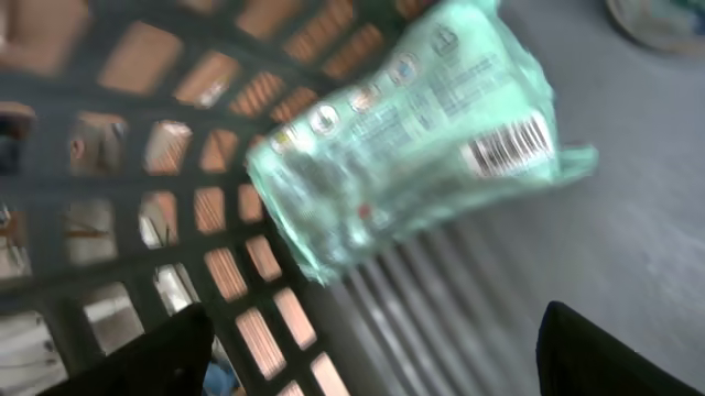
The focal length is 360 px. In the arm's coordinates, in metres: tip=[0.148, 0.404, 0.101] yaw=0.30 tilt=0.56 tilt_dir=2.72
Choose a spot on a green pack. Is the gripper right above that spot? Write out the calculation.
Green pack: pixel (424, 143)
Where the gripper would land: (423, 258)
Offset right in the picture: about 0.005 m
Offset up in the picture: about 0.051 m
Picture right, in the arm's axes = (cos(yaw), sin(yaw)) = (cos(0.30), sin(0.30)) = (0.955, 0.296)
Picture up, in the arm's axes = (-sin(yaw), cos(yaw)) = (-0.296, 0.955)
Move = offset right * picture right + offset up * picture up = 0.005 * (0.955, 0.296) + 0.051 * (-0.296, 0.955) = (-0.010, 0.050) m
New position = tip + move = (0.148, 0.404) + (-0.010, 0.050) = (0.138, 0.454) m
Distance to move = sqrt((-0.010)^2 + 0.050^2) = 0.051 m
Lined up (within 0.02 m)? 0.051 >= 0.02, so no
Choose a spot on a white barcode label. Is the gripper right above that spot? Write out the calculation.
White barcode label: pixel (514, 146)
Where the gripper would land: (423, 258)
Offset right in the picture: about 0.036 m
Offset up in the picture: about 0.049 m
Picture right, in the arm's axes = (cos(yaw), sin(yaw)) = (cos(0.30), sin(0.30)) = (0.955, 0.296)
Picture up, in the arm's axes = (-sin(yaw), cos(yaw)) = (-0.296, 0.955)
Move = offset right * picture right + offset up * picture up = 0.036 * (0.955, 0.296) + 0.049 * (-0.296, 0.955) = (0.020, 0.057) m
New position = tip + move = (0.148, 0.404) + (0.020, 0.057) = (0.168, 0.461) m
Distance to move = sqrt(0.020^2 + 0.057^2) = 0.060 m
Lined up (within 0.02 m)? 0.060 >= 0.02, so no
